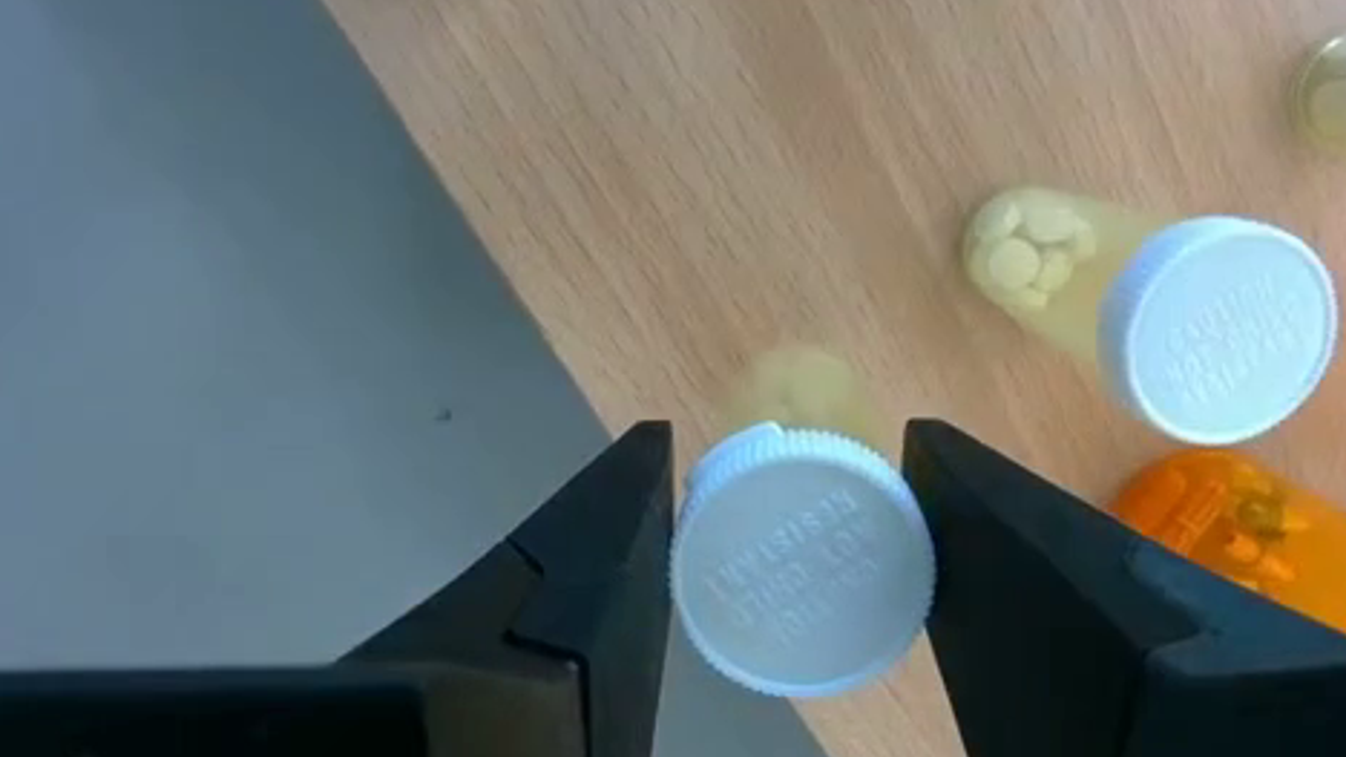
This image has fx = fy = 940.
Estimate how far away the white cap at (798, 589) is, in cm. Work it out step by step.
Actual size ≈ 2.8 cm
Edges: (782, 696), (824, 431)
Size in the image = √((824 − 782)² + (696 − 431)²) = 268 px
Distance from the camera = focal length × actual size / size in the image = 940 × 2.8 / 268 = 9.8 cm
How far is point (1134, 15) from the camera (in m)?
0.158
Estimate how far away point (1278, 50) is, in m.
0.162
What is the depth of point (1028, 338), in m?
0.170
